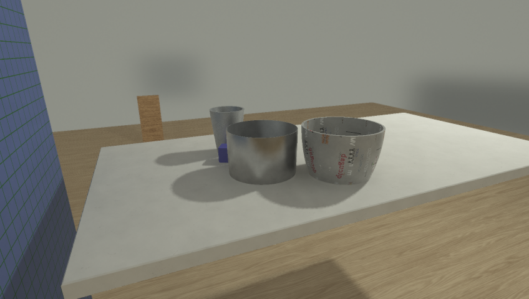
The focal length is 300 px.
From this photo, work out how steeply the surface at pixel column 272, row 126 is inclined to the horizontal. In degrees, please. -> 90
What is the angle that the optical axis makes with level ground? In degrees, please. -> 18
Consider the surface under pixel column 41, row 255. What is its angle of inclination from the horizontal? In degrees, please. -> 90
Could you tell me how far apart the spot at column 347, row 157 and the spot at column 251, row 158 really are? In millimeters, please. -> 205
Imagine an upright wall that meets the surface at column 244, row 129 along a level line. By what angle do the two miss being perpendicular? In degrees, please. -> 90
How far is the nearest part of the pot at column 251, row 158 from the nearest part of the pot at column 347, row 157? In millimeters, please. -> 9
